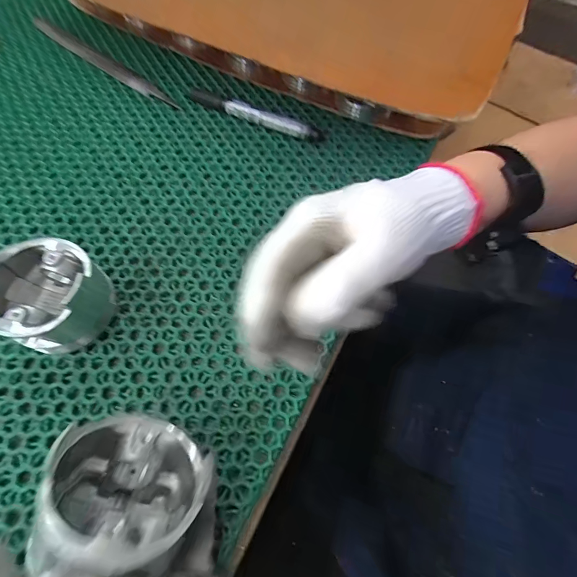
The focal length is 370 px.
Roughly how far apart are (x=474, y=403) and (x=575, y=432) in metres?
0.11

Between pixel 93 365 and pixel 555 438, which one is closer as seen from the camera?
pixel 555 438

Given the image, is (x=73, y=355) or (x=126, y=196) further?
(x=126, y=196)

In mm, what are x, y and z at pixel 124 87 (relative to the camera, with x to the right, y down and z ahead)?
(-178, -221, 390)

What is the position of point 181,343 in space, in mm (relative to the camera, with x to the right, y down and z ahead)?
(-81, 39, 288)

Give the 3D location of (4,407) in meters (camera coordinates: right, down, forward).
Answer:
(-0.193, 0.079, 0.265)

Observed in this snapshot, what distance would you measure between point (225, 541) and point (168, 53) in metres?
0.47

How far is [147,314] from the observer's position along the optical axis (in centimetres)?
29.4

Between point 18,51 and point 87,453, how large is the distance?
0.45m

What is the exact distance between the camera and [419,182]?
200 millimetres

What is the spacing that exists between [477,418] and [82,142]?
429mm

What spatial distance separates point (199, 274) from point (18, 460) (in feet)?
0.55

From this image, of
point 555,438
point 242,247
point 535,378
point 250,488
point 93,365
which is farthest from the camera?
point 242,247

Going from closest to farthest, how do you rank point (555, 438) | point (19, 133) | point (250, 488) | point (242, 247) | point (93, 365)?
point (555, 438) < point (250, 488) < point (93, 365) < point (242, 247) < point (19, 133)

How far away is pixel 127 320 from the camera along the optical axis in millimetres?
292

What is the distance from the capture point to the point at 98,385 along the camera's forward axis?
0.27m

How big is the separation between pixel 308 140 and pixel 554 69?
48.99 inches

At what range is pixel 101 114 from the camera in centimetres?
37.5

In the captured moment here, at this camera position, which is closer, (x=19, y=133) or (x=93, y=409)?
(x=93, y=409)

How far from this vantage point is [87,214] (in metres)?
0.33

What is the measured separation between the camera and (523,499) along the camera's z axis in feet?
0.66

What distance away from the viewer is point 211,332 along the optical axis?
11.48 inches

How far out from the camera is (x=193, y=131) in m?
0.37
